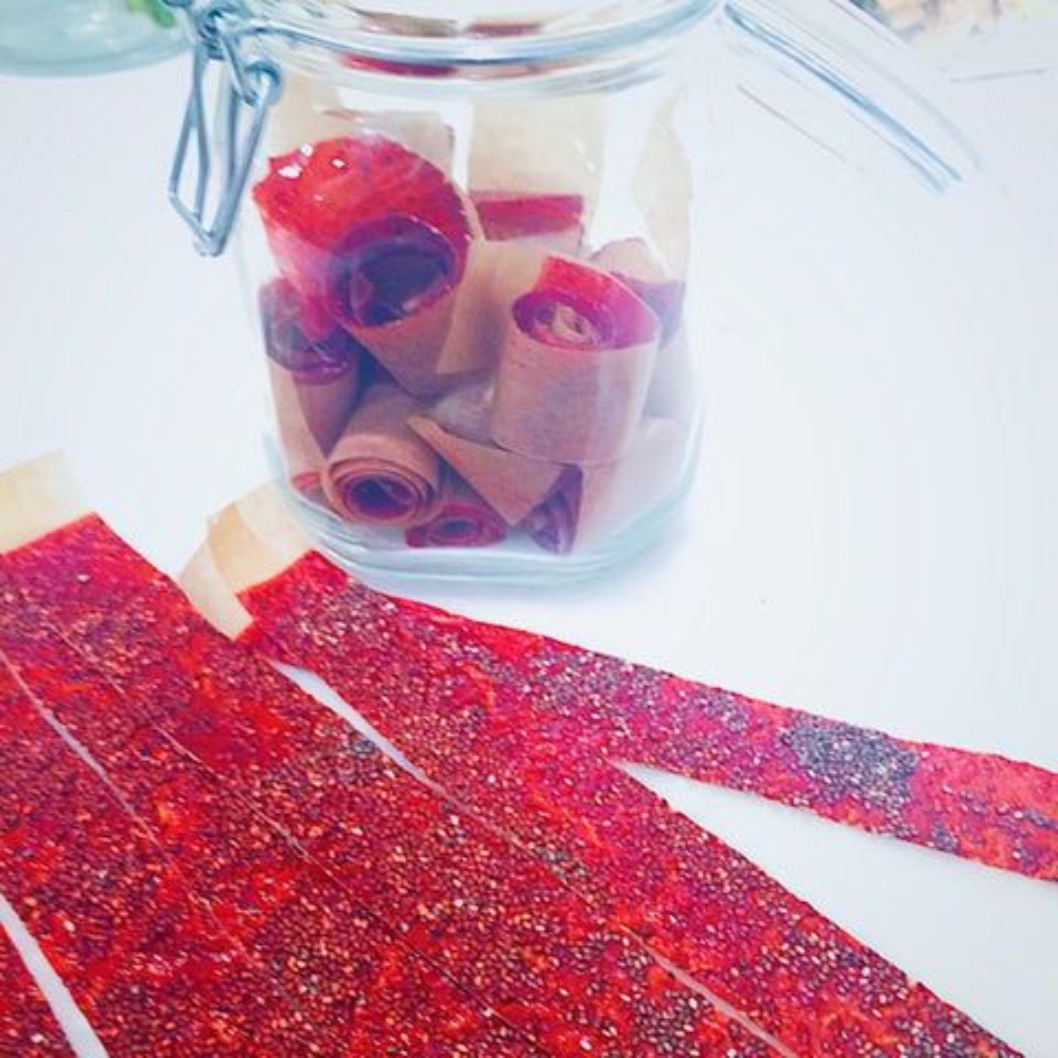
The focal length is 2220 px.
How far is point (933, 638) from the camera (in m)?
0.490
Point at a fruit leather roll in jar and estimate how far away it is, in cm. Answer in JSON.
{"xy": [371, 245], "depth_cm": 44.9}
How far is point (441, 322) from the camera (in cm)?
45.0
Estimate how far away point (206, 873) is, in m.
0.426
